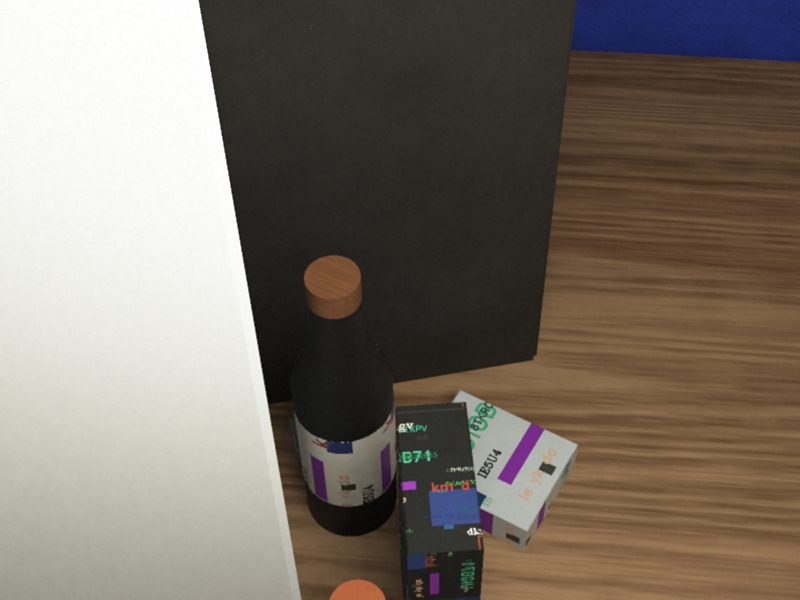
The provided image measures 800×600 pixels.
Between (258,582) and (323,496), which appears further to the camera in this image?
(323,496)

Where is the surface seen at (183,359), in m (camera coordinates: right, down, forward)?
(-0.067, 0.018, 0.400)

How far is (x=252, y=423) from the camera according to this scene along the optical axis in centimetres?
43.5

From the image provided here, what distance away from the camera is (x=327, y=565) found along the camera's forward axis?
32.99 inches

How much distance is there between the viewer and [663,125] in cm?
108.2

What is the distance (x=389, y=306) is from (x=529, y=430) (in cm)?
12.5

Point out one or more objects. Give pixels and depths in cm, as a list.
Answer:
- bottle (344, 406): 73.7 cm

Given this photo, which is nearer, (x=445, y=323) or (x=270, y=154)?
(x=270, y=154)

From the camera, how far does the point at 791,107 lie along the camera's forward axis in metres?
1.093

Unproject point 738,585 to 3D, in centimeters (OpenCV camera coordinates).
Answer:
(21.4, 18.1, 82.5)

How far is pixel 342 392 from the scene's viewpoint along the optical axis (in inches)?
28.80

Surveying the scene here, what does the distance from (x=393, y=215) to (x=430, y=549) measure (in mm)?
228

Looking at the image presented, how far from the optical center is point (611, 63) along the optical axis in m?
1.131

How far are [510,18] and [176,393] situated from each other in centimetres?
34.9

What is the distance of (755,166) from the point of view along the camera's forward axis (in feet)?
3.450

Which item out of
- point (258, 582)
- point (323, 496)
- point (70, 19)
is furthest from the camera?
point (323, 496)

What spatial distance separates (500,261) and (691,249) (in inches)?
8.82

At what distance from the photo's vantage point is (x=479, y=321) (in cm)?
88.7
